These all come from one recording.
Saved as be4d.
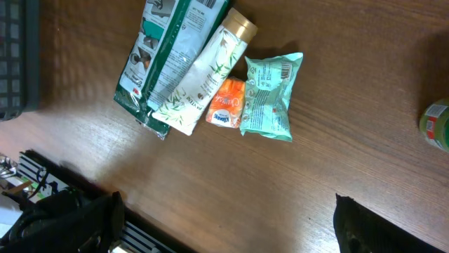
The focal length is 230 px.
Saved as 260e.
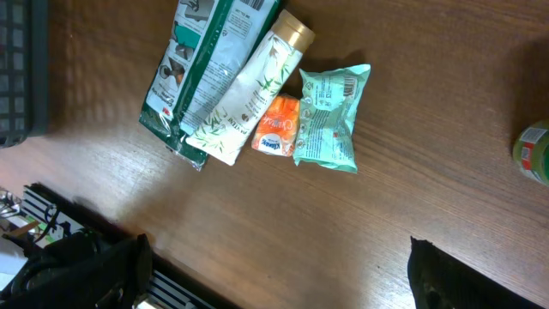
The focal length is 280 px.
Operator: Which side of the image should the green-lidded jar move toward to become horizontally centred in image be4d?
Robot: left
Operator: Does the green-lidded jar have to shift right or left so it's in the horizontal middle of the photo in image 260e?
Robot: left
